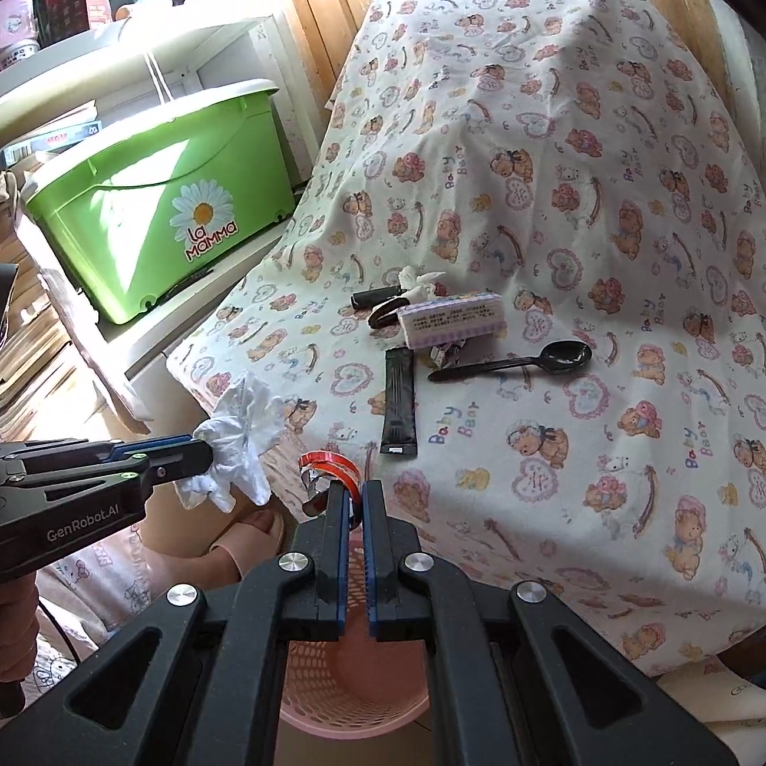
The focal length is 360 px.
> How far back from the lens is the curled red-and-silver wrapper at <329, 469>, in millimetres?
120 mm
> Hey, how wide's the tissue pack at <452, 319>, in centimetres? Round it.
3 cm
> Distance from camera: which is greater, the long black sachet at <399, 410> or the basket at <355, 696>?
the basket
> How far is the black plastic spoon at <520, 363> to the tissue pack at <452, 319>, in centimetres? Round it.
6 cm
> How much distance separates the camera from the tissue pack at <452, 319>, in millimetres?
235 mm
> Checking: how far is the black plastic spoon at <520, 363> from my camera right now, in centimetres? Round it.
23 cm
